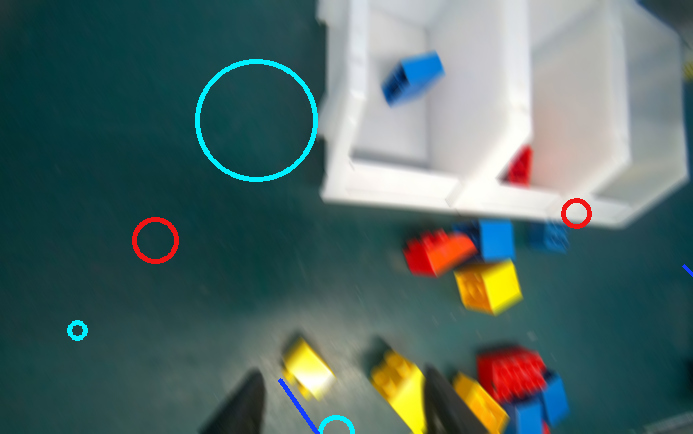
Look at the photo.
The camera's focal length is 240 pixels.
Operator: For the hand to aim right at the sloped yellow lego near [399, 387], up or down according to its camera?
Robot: Down
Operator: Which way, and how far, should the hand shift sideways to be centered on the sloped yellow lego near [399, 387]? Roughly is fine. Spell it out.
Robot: Right four centimetres
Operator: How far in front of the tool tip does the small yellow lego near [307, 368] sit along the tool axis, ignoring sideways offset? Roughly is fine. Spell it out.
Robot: Five centimetres
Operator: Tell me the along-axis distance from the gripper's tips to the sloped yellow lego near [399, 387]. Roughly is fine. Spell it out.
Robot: Five centimetres
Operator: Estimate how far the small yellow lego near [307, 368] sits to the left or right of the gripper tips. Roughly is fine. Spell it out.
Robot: Left two centimetres
